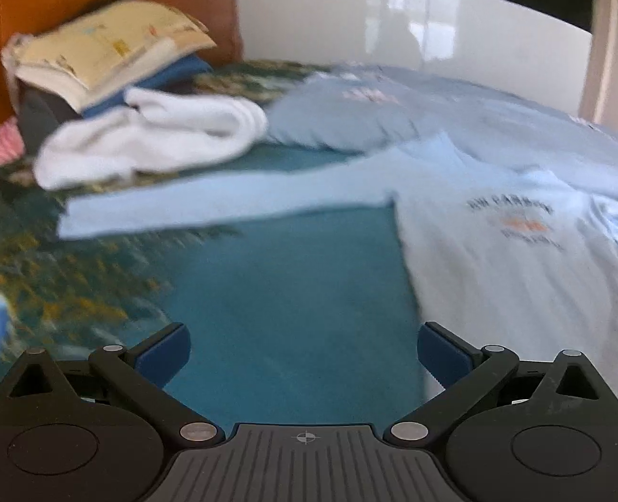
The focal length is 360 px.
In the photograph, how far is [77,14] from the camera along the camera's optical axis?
19.21 inches

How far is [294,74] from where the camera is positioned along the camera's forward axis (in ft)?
4.003

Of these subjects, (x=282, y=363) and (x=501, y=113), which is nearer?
(x=282, y=363)

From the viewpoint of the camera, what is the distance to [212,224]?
329 millimetres

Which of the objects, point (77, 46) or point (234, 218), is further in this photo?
point (77, 46)

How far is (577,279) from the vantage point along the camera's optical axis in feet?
0.906

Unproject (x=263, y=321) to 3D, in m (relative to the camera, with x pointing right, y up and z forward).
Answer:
(-0.030, -0.046, 0.229)

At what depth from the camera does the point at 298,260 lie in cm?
29.0

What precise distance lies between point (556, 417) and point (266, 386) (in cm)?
15.6

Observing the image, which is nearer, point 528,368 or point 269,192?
point 528,368

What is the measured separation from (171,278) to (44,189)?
29.5 centimetres

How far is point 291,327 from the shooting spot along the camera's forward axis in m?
0.227

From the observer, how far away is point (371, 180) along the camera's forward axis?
411mm

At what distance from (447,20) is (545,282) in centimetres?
183.8

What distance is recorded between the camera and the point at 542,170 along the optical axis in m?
0.437

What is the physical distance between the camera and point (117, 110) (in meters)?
0.498

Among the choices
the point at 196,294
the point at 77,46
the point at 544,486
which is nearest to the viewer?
the point at 544,486

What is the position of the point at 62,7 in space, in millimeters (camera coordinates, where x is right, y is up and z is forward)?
(-534, 525, 490)

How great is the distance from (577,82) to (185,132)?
7.198 ft

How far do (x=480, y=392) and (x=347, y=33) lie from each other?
197.6 centimetres

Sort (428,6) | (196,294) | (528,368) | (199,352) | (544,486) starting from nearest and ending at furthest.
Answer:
(544,486) < (528,368) < (199,352) < (196,294) < (428,6)

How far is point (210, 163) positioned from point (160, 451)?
1.495 feet

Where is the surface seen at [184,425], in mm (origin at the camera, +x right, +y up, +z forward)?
(-25, -36, 64)
